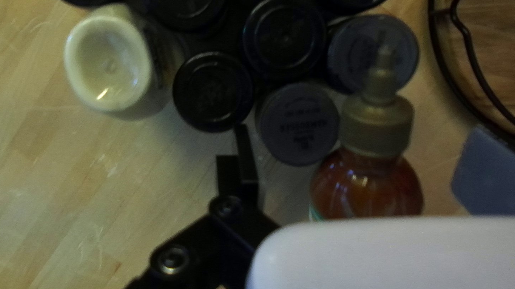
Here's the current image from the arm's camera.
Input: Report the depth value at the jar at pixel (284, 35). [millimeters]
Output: 189 mm
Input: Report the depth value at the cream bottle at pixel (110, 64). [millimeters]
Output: 169 mm
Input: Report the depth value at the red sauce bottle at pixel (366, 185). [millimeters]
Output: 185 mm
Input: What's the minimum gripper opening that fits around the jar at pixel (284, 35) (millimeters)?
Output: 43 mm
